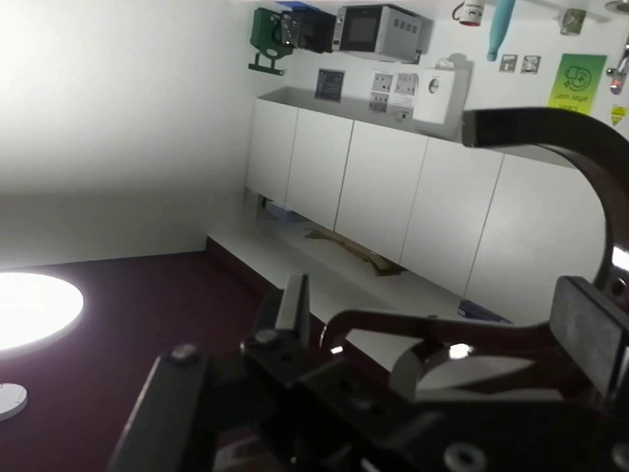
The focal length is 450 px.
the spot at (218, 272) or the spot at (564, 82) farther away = spot at (218, 272)
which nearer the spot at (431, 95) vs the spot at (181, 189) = spot at (431, 95)
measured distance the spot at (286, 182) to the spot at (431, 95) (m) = 1.2
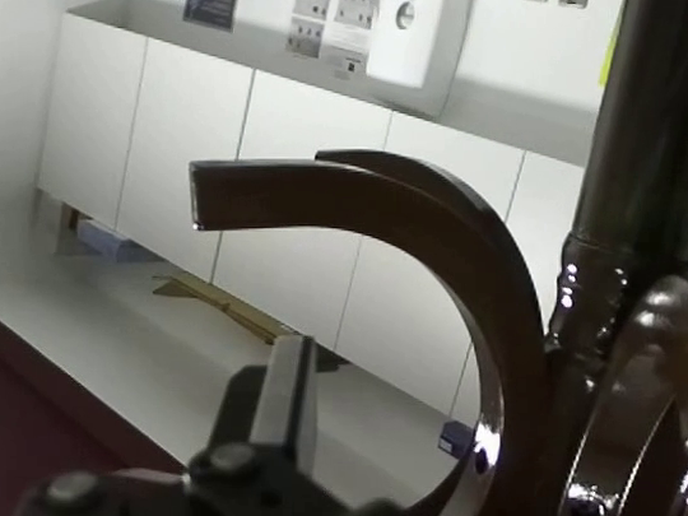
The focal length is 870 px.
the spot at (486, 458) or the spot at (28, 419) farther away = spot at (28, 419)
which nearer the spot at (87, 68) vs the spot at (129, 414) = spot at (129, 414)
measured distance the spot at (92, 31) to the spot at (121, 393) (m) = 1.4
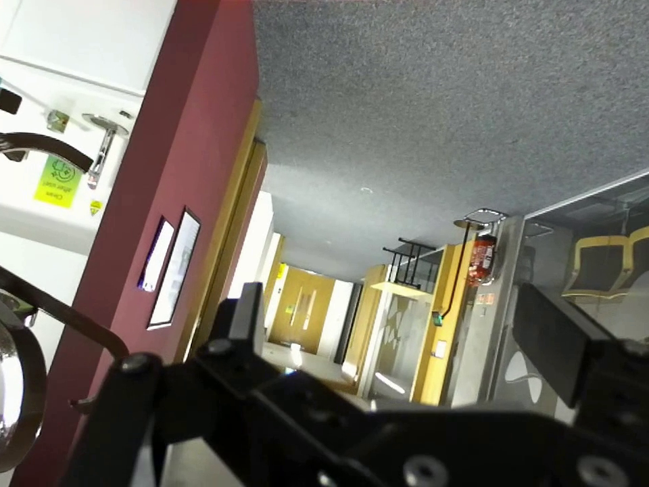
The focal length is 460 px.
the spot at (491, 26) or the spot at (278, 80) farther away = spot at (278, 80)
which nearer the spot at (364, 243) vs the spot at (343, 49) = spot at (343, 49)
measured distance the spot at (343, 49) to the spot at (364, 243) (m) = 5.7
